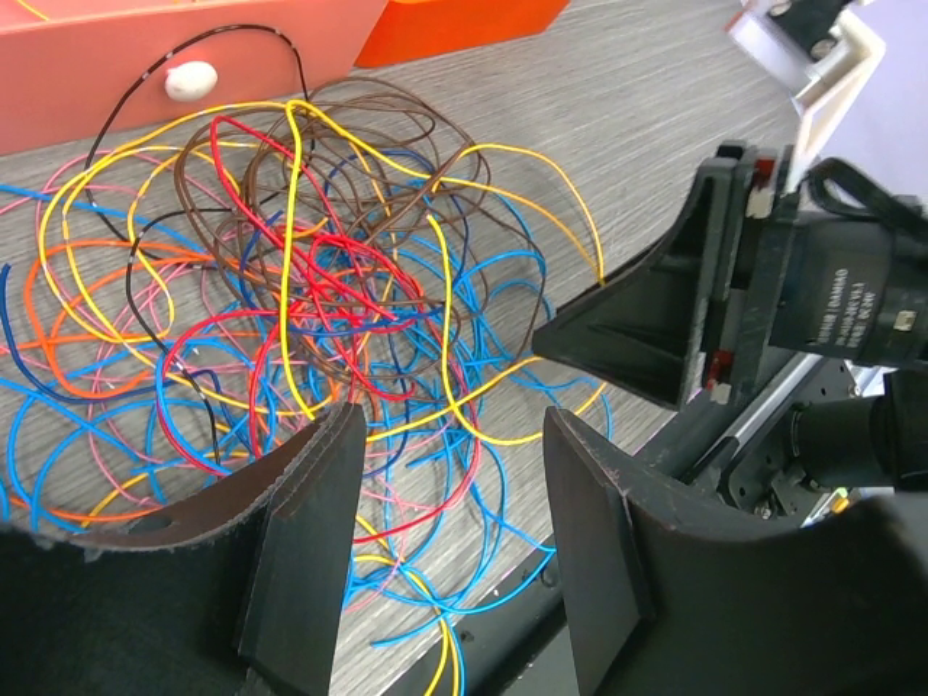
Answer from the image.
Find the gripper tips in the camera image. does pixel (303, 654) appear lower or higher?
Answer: Lower
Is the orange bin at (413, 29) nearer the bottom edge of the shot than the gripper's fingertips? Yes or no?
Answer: No
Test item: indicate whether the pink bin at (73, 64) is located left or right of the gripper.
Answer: Left
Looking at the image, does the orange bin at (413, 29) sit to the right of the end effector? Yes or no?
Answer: No
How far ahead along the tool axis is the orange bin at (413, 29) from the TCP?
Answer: 24.7 cm
